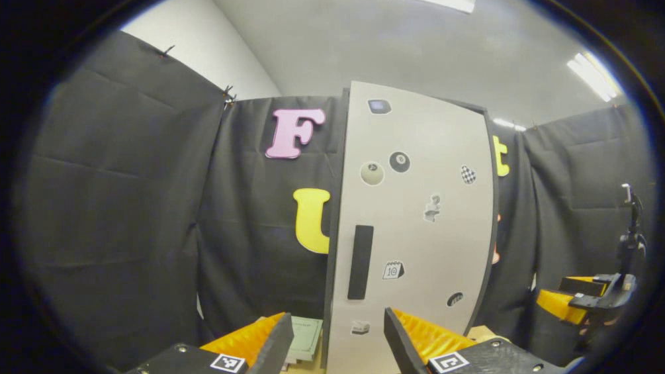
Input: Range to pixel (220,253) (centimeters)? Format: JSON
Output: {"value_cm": 90.1}
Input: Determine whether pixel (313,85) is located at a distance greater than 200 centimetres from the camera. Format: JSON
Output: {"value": true}
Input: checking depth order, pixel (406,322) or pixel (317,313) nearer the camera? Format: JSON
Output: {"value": "pixel (406,322)"}
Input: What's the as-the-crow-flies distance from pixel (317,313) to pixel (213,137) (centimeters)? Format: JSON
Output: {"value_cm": 120.9}
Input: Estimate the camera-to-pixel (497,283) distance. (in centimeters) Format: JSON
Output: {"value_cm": 74.4}
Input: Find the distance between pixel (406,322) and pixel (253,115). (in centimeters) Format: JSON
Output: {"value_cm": 127.9}
